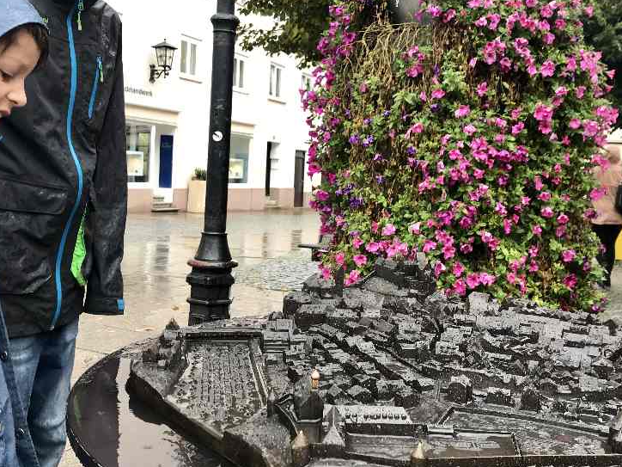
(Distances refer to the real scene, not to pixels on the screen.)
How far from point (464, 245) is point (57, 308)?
2.80 meters

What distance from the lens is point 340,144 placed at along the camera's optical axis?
4836 mm

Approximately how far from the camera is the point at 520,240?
14.0 feet

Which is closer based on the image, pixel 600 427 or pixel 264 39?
pixel 600 427

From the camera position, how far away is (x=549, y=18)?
4128 mm

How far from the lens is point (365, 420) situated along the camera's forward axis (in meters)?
1.71

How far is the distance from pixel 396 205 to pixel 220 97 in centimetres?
132

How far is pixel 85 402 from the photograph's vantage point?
7.08ft

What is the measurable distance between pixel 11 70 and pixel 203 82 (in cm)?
1969

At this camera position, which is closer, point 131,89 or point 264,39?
point 264,39

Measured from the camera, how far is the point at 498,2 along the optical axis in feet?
13.2

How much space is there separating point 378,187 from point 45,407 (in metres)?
2.83

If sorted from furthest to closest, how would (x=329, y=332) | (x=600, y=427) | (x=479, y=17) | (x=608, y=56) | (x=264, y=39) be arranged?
(x=608, y=56) > (x=264, y=39) > (x=479, y=17) > (x=329, y=332) > (x=600, y=427)

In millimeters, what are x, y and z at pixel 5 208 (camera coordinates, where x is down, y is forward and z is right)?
(-59, 1689, -714)

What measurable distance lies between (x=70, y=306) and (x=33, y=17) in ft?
2.92

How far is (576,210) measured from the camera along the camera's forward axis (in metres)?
4.38

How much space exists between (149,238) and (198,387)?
36.6ft

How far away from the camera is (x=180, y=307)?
22.8 ft

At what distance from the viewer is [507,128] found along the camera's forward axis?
13.4 feet

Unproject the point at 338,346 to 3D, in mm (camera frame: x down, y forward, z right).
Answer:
(371, 2355, 93)

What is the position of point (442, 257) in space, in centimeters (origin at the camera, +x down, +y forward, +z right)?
(14, 415, 77)

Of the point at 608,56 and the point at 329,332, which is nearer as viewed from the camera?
the point at 329,332

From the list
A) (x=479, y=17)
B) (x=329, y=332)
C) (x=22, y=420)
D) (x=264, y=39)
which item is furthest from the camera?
(x=264, y=39)
